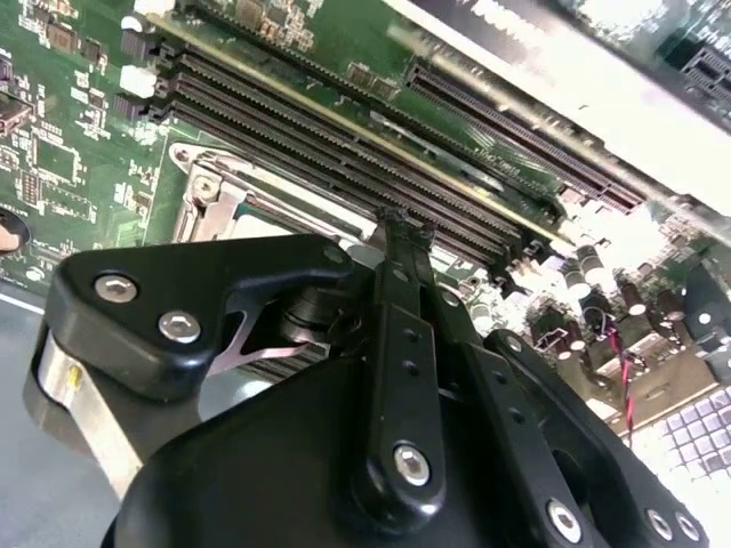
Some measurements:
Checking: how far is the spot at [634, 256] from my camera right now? 17.5 cm
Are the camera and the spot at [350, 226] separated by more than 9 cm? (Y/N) Y
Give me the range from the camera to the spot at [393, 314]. 9.4 cm
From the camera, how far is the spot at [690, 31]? 12.3 cm
